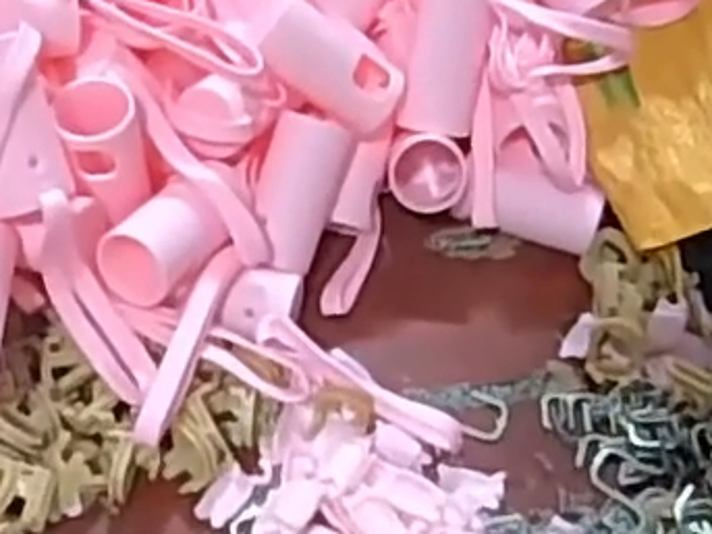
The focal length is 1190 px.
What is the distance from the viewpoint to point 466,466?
0.46 meters

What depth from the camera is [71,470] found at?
16.63 inches

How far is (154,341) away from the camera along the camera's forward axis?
443 millimetres

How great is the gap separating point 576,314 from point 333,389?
11.3 cm

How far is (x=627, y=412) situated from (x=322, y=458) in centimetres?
12.1

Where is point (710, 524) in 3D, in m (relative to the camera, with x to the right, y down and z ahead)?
(0.127, 0.091, 0.444)

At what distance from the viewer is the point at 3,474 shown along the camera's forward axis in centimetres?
40.2

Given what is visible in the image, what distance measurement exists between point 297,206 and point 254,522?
4.85 inches

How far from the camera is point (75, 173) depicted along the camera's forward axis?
0.43 metres

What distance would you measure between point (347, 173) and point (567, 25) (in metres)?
0.11

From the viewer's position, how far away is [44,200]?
40.6 centimetres

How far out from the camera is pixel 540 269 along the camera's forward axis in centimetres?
51.7

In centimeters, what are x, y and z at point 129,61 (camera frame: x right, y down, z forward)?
(-8.8, -8.0, 45.7)

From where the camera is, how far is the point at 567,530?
0.44 meters

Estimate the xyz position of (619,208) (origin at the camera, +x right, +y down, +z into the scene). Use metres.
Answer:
(0.107, -0.024, 0.491)

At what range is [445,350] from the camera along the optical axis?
0.49 m

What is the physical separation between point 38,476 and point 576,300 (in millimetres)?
230

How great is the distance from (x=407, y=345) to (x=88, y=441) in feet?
0.43
